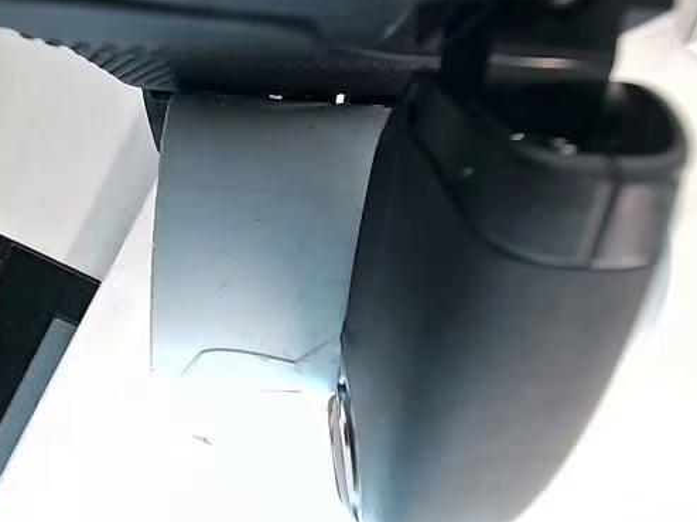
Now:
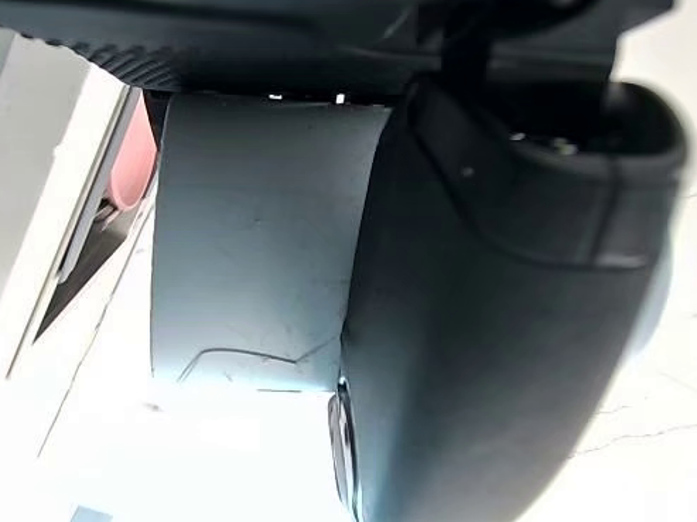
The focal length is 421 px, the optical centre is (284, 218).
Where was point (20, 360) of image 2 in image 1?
hidden
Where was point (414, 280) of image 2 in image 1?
on the gripper
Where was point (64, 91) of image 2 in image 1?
hidden
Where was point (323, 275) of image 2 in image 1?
moved
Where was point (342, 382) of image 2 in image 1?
on the gripper
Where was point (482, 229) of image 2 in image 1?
on the gripper
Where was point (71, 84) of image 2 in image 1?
hidden
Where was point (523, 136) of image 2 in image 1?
on the gripper
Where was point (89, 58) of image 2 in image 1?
on the gripper
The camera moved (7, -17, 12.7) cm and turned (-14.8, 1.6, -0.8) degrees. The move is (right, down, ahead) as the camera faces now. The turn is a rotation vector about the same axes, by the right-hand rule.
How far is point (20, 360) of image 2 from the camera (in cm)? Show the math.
In image 1: hidden, so can't triangulate
Depth by eye: about 36.2 cm
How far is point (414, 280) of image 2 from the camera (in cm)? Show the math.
In image 1: it moves with the camera, so can't triangulate
Depth by eye: about 5.4 cm
